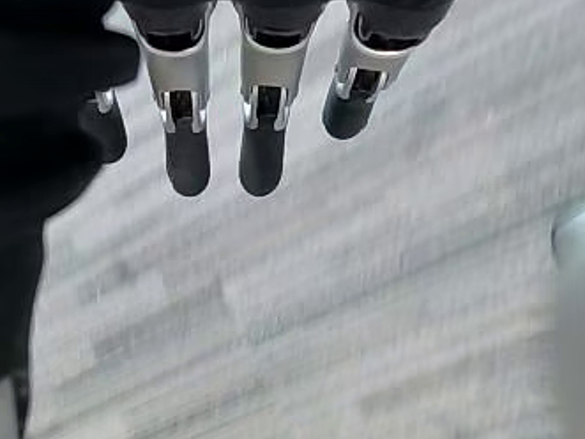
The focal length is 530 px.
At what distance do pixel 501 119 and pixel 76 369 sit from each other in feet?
1.926

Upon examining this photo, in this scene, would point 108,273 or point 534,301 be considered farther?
point 108,273

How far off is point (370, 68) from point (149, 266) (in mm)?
562

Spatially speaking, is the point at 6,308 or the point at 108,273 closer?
the point at 6,308

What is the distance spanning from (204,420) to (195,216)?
0.242 m

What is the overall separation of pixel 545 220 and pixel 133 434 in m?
0.528

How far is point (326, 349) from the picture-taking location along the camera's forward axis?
1.931ft

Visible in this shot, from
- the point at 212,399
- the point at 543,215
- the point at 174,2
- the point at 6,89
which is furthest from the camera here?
the point at 212,399

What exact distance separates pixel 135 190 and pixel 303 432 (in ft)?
1.138

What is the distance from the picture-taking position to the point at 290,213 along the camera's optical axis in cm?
59.8

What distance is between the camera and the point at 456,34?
54.6cm

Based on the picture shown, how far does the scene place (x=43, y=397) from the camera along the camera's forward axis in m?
0.707

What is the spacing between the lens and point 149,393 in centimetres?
65.4

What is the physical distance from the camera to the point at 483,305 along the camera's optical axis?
1.782 ft

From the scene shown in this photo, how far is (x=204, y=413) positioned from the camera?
0.633 m

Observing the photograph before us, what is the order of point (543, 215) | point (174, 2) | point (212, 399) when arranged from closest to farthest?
point (174, 2)
point (543, 215)
point (212, 399)

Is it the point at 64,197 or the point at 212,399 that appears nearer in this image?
the point at 64,197

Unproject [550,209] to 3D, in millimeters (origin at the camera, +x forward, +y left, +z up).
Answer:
(525, -236, 10)

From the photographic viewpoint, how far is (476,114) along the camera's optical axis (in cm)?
54.2

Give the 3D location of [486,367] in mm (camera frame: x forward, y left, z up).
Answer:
(543, -184, -141)

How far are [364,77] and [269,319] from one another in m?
0.491

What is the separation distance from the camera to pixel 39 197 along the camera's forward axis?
4.7 cm

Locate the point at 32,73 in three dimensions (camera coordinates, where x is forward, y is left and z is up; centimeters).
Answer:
(4.2, 2.1, 1.2)
